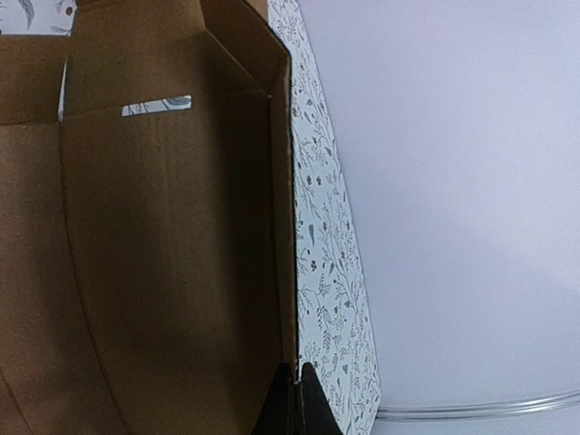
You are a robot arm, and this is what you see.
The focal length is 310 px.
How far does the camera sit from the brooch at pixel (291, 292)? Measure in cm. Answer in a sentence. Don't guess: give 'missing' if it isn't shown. missing
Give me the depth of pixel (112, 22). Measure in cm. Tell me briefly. 12.6 centimetres, roughly.
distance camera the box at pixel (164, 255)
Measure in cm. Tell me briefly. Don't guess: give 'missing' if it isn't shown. Maybe 13.8 centimetres.
